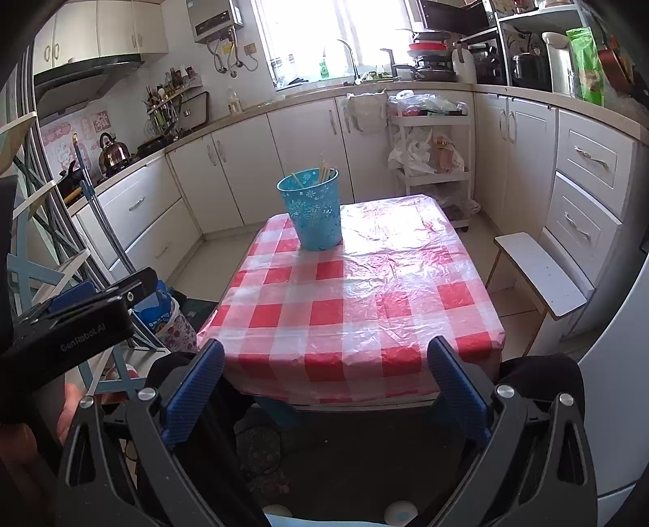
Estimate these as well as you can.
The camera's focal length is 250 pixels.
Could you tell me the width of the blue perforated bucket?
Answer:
11.2 centimetres
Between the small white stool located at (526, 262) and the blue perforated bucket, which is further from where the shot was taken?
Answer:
The small white stool
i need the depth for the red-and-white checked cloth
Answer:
39.2 centimetres
